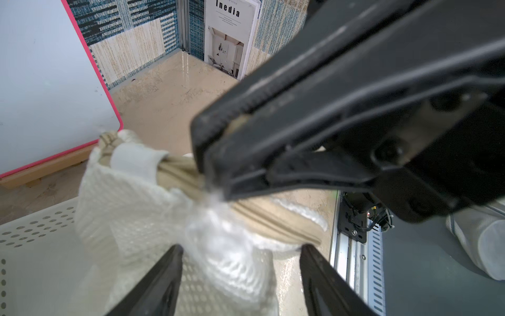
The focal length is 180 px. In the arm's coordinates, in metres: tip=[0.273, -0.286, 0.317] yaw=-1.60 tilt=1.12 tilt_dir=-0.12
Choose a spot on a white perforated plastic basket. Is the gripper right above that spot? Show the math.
White perforated plastic basket: pixel (44, 259)
Spot straight below the gripper: (214, 283)
Gap right in the image ≈ -0.279 m
Gap up in the image ≈ 0.027 m
Image right, in the arm's axes = (cos(yaw), sin(yaw)) = (cos(-1.60), sin(-1.60)) = (-0.029, -1.000)
Image up, in the arm's axes = (-sin(yaw), cos(yaw)) = (1.000, -0.029)
Move = gap right * image right + gap up * image up = -0.279 * (-0.029, -1.000) + 0.027 * (1.000, -0.029) = (0.035, 0.278) m
Goal = tip + move = (0.273, -0.286) + (0.035, 0.278) = (0.308, -0.008) m
Distance to move = sqrt(0.035^2 + 0.278^2) = 0.280 m
Lined up (within 0.02 m)? 0.280 >= 0.02, so no
